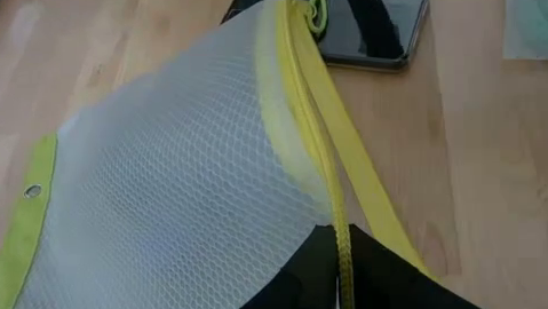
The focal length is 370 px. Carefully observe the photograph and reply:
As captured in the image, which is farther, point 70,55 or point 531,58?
point 70,55

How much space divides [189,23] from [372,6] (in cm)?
16.2

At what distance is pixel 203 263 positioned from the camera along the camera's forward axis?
0.612ft

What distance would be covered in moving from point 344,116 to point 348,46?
55 millimetres

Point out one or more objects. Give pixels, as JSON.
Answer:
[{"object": "mesh pouch", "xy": [173, 216]}]

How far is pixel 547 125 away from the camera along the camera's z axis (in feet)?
0.643

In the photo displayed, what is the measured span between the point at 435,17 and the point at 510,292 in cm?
18.4

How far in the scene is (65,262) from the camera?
24.1 cm

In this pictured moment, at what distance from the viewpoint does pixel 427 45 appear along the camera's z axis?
247 mm

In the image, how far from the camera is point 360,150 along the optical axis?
8.81 inches

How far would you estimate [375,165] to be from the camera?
22.0 cm

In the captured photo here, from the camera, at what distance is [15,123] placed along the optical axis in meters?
0.354

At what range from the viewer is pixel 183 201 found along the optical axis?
0.659 ft

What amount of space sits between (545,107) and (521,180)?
0.159 feet

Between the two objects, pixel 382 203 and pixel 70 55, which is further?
pixel 70 55

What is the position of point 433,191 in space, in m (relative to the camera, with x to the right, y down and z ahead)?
(0.089, 0.021, 0.201)

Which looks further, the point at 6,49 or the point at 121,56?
the point at 6,49

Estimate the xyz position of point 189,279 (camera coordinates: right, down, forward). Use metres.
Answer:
(-0.043, 0.064, 0.189)
